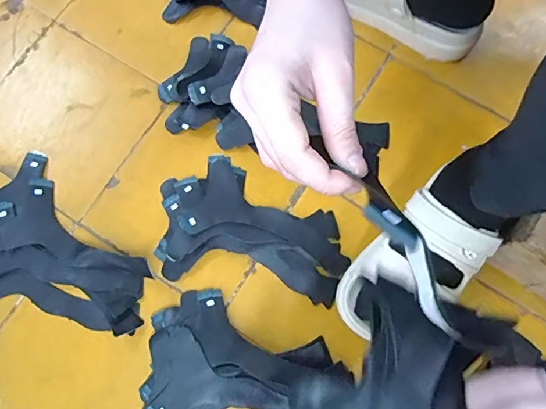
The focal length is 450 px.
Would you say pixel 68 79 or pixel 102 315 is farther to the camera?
pixel 68 79

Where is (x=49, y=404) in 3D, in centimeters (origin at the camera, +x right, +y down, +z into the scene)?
(-23.3, 20.9, 46.4)

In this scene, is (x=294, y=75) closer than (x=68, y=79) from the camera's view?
Yes

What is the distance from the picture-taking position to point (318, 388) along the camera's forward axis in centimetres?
32.4

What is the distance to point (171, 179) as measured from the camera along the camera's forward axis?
53.9 cm

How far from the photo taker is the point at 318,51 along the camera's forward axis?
0.24m

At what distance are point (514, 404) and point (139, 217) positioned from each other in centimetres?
40.2

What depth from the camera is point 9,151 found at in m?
0.54

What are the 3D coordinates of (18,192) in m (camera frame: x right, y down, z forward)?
(-0.299, -0.015, 0.520)

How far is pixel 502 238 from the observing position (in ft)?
1.54

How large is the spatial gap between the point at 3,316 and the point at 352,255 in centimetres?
39.8

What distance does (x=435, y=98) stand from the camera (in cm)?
59.9

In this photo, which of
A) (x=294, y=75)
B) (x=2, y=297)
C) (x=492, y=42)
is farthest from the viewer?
(x=492, y=42)

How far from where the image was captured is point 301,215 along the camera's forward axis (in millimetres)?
538

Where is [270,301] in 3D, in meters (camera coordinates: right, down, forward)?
(-0.003, 0.110, 0.515)

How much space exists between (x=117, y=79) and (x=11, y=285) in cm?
27.7

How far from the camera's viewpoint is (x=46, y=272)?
0.50 m

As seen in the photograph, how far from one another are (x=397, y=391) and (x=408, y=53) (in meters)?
0.44

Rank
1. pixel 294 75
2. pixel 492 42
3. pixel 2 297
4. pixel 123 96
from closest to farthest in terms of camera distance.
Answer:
pixel 294 75 < pixel 2 297 < pixel 123 96 < pixel 492 42

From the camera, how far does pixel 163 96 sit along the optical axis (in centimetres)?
56.0

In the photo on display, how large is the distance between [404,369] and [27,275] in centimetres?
41.0

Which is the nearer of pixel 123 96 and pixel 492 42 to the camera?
pixel 123 96

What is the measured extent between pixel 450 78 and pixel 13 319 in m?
0.61
